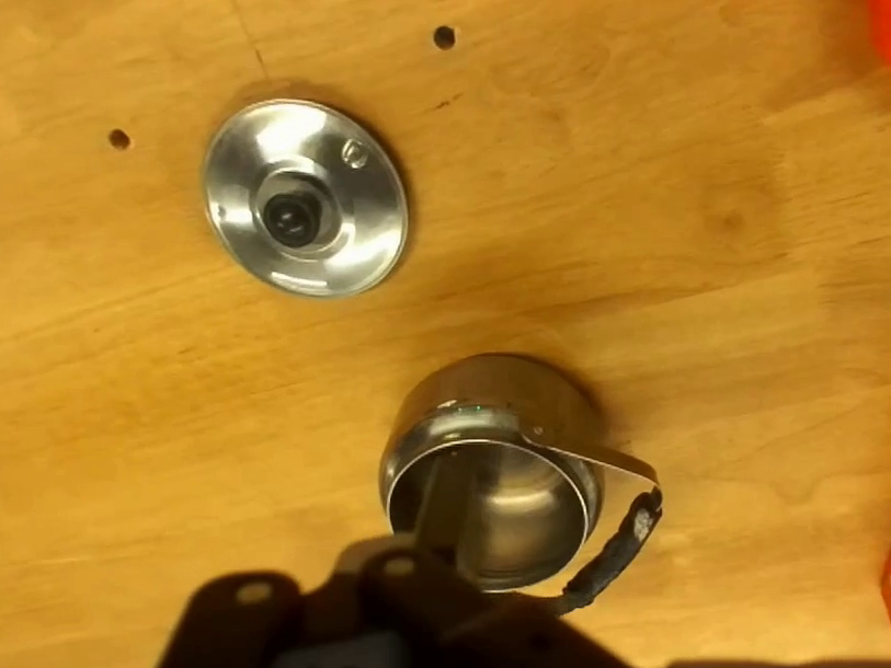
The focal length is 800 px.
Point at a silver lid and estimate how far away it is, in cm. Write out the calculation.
Pixel: (304, 187)
Endpoints: (206, 198), (406, 198)
Span in the image = 406 - 206 = 200 px
True span: about 9.2 cm
Depth = focal length * true span / span in the image = 800 * 9.2 / 200 = 36.8 cm
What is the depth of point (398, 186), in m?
0.365
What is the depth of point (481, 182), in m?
0.371
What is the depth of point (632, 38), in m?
0.334
